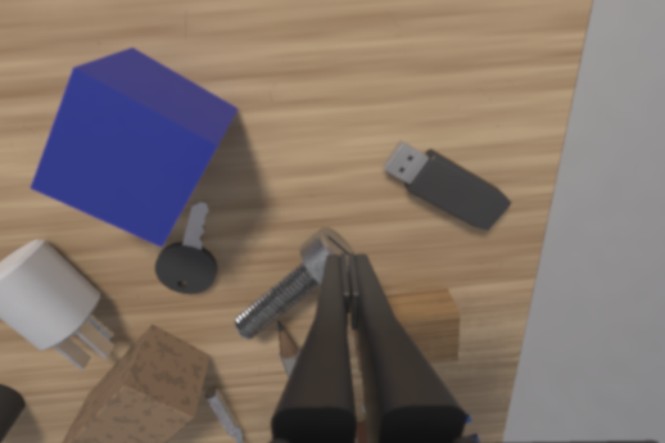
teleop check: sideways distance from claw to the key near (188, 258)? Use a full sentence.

The side-to-side move that centers the gripper on the key near (188, 258) is 6 cm left.

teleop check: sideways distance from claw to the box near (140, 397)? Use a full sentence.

The side-to-side move that centers the gripper on the box near (140, 397) is 8 cm left.

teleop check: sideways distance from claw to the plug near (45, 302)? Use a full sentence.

The side-to-side move that centers the gripper on the plug near (45, 302) is 11 cm left.

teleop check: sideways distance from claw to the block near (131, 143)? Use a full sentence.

The side-to-side move that centers the gripper on the block near (131, 143) is 6 cm left.

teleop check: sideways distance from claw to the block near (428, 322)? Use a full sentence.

The side-to-side move that centers the gripper on the block near (428, 322) is 4 cm right.

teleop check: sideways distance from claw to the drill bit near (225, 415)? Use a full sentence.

The side-to-side move that centers the gripper on the drill bit near (225, 415) is 6 cm left.

